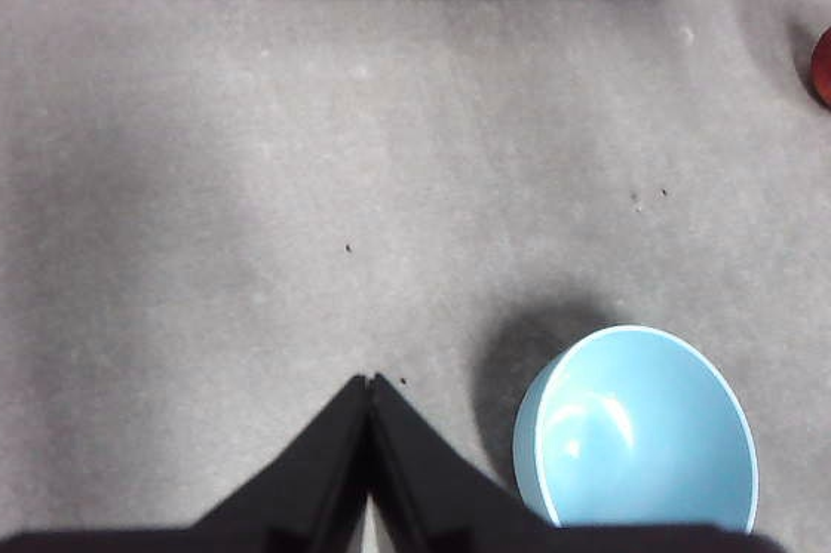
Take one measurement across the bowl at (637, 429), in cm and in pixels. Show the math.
Physical size ≈ 11.4 cm
Edge pixels: (515, 422), (750, 430)
Size in pixels = √((750 - 515)² + (430 - 422)²) = 235 px
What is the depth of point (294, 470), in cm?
9.3
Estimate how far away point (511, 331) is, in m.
0.364
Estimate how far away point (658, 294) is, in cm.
40.3
